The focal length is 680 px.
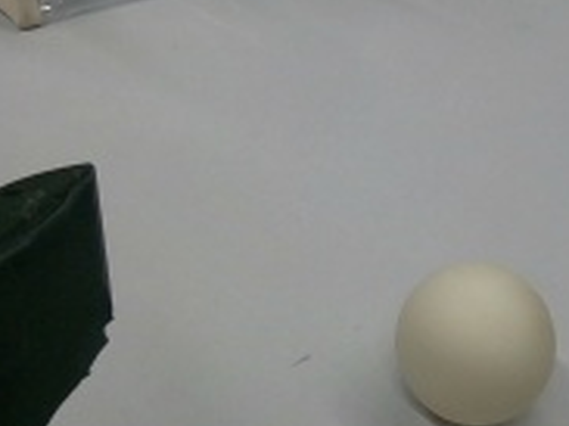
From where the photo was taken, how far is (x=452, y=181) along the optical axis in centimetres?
25.3

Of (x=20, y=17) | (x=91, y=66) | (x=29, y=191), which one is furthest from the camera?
(x=20, y=17)

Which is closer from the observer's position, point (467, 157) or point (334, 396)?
point (334, 396)

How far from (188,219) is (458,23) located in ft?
0.69

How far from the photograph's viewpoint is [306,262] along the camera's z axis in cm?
22.3

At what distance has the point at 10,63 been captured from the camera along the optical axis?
1.082ft

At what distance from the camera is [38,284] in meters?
0.08

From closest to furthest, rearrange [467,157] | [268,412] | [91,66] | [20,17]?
[268,412]
[467,157]
[91,66]
[20,17]

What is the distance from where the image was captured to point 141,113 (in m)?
0.29

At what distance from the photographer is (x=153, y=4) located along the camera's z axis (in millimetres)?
383

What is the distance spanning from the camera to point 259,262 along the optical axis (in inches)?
8.80

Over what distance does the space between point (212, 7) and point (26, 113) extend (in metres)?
0.13

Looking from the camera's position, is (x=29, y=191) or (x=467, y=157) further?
(x=467, y=157)

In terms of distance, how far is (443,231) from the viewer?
23.2 centimetres

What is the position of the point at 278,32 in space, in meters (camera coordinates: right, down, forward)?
(-0.003, -0.096, 0.355)

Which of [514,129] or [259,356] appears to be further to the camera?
[514,129]

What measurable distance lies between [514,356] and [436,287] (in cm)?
2.5

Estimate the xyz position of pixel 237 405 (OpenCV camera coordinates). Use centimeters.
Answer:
(-1.1, 5.0, 18.4)

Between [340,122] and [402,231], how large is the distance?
73 mm

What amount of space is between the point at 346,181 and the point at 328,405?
0.316 ft

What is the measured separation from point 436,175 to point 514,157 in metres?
0.04

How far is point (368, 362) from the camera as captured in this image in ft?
0.63

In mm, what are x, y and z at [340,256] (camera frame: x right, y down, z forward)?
(19, 14, 225)
